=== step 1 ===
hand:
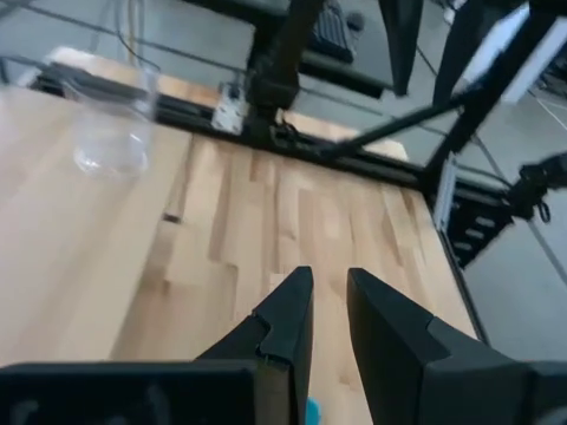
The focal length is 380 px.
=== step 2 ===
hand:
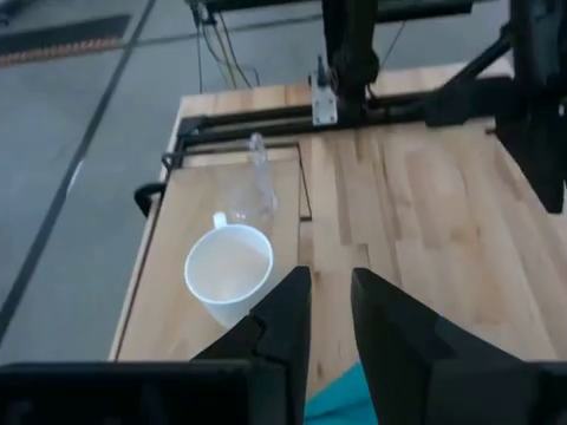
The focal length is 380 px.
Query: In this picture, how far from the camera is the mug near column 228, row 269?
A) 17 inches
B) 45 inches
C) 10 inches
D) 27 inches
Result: A
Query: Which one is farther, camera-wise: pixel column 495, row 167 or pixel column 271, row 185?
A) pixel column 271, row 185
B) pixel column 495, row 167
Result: B
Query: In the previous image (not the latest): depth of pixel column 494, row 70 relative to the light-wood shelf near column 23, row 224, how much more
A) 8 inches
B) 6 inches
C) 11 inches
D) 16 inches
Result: C
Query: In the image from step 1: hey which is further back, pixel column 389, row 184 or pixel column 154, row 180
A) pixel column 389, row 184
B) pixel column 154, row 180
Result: A
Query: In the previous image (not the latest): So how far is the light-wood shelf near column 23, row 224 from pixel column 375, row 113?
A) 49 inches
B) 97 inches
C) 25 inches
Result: B
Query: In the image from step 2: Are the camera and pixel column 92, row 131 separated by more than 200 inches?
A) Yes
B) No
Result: B
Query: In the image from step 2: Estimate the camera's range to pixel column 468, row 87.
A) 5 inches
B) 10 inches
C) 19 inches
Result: B
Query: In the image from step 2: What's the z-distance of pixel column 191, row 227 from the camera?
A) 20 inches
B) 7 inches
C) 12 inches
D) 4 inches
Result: A
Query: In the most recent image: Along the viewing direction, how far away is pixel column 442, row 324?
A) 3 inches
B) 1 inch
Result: A
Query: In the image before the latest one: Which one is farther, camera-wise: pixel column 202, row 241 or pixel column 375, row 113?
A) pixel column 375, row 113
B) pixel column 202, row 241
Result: A
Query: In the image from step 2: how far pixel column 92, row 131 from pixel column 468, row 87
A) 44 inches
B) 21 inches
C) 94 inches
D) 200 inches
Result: C
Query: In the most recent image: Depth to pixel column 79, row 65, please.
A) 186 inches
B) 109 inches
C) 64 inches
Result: B
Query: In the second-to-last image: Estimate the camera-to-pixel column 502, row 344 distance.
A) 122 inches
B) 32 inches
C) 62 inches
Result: C
